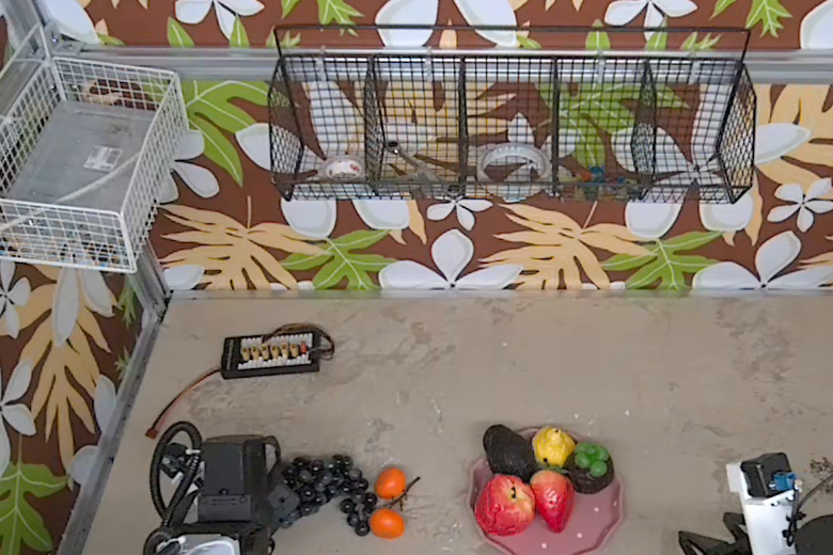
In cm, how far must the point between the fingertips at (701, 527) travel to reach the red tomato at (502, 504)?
24.4
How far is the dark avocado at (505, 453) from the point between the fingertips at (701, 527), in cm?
29.3
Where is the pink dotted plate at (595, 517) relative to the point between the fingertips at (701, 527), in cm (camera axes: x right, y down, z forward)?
-7.3, 3.0, 21.8
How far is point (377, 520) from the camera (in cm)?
94.9
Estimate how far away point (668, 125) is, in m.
1.004
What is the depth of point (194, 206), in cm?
112.6
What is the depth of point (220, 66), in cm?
92.1
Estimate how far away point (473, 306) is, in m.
1.211
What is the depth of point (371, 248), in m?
1.192
